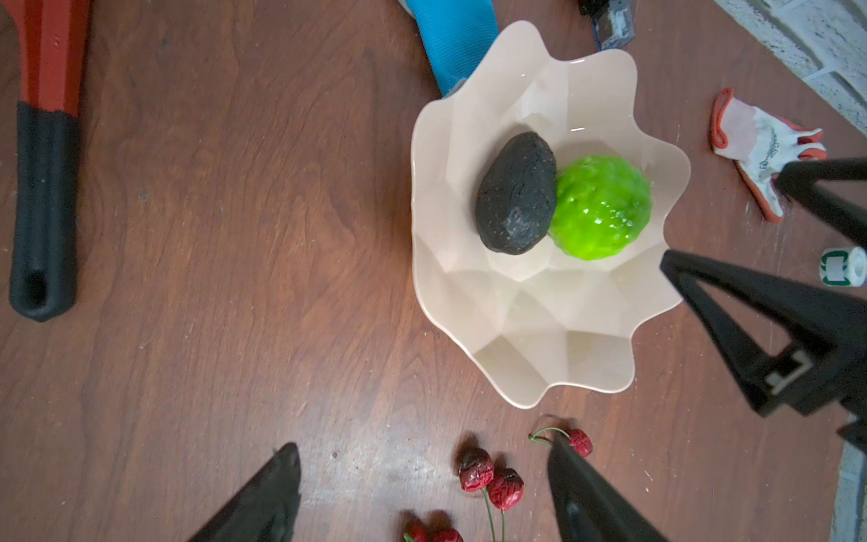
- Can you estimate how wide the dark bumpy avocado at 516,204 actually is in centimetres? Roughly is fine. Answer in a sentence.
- The width across the dark bumpy avocado at 516,204 works out to 6 centimeters.
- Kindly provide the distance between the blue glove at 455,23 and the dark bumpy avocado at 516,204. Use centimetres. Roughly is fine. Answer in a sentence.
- The segment joining the blue glove at 455,23 and the dark bumpy avocado at 516,204 has a length of 15 centimeters.
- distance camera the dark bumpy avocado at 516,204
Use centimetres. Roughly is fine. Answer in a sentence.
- The dark bumpy avocado at 516,204 appears at a camera distance of 21 centimeters.
